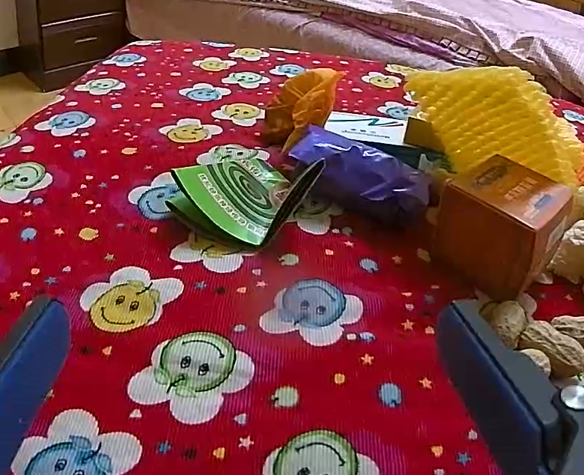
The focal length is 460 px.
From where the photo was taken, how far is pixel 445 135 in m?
0.23

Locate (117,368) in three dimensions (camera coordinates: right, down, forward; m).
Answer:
(-0.059, 0.047, 0.148)

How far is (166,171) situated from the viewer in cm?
24.8

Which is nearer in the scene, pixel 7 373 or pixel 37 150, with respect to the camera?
pixel 7 373

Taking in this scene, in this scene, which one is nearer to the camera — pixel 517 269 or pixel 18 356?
pixel 18 356

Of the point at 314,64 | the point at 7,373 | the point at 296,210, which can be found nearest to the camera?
the point at 7,373

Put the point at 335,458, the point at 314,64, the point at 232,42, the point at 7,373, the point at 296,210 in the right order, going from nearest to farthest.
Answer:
the point at 7,373 → the point at 335,458 → the point at 296,210 → the point at 314,64 → the point at 232,42

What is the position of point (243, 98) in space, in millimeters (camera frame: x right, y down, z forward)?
(-38, -109, 349)

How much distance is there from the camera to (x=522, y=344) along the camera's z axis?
16.7 cm

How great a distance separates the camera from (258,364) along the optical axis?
15.9cm

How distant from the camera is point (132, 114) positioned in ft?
0.98

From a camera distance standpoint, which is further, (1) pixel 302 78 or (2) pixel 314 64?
(2) pixel 314 64

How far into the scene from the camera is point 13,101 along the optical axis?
4.963 ft

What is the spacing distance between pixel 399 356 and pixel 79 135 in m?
0.23

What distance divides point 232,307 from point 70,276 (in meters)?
0.07

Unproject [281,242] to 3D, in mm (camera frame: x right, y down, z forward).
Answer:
(-5, 2, 218)

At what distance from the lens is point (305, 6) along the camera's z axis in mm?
1155

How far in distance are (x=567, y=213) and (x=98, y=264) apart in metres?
0.21

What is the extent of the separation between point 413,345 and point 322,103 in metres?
0.14

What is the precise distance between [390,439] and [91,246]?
14.8 cm

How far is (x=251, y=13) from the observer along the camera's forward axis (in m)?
1.23

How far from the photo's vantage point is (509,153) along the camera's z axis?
20.4 cm

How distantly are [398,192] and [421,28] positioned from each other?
0.94m
